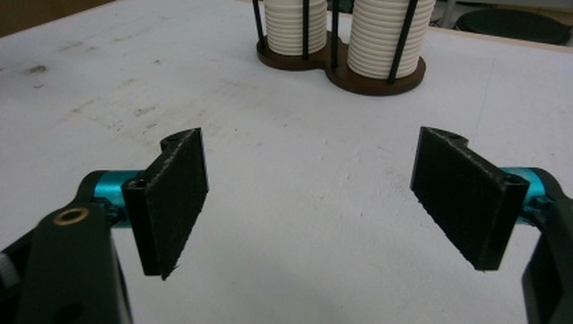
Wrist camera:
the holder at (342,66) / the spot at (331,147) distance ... 11.9 centimetres.
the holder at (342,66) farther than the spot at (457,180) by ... 22.7 centimetres.
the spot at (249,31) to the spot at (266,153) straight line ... 26.8 centimetres.
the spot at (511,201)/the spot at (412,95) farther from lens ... The spot at (412,95).
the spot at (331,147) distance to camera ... 24.0 centimetres.
